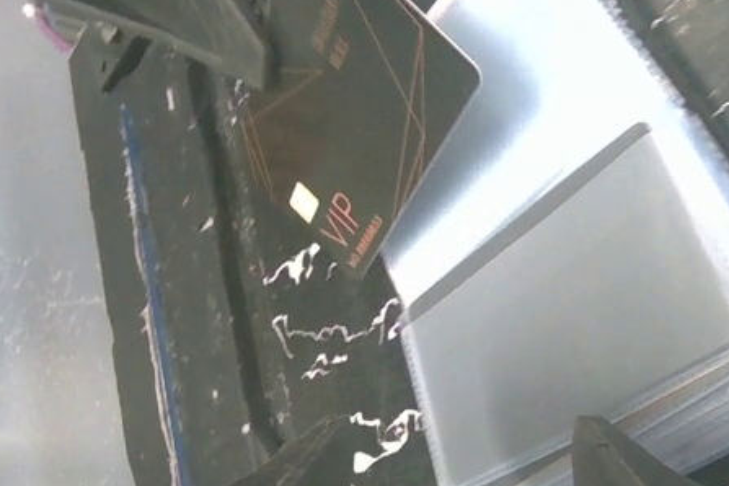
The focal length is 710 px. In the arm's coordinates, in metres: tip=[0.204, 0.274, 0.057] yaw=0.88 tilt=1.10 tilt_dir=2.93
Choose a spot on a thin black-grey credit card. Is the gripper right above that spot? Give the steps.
Thin black-grey credit card: at (346, 128)
Where the gripper would land: (526, 424)
Error right in the image ~ -0.039 m
Error up in the image ~ 0.074 m
Image right, in the arm's axes = (cos(yaw), sin(yaw)) = (cos(0.88), sin(0.88)) = (0.637, 0.771)
Image up, in the arm's axes = (-sin(yaw), cos(yaw)) = (-0.771, 0.637)
Move = error right * image right + error up * image up = -0.039 * (0.637, 0.771) + 0.074 * (-0.771, 0.637) = (-0.082, 0.017) m
Target = tip + move = (0.204, 0.274) + (-0.082, 0.017) = (0.122, 0.291) m
Length of the move = sqrt((-0.082)**2 + 0.017**2) = 0.084 m
Lined up (within 0.02 m)? 0.084 >= 0.02, so no
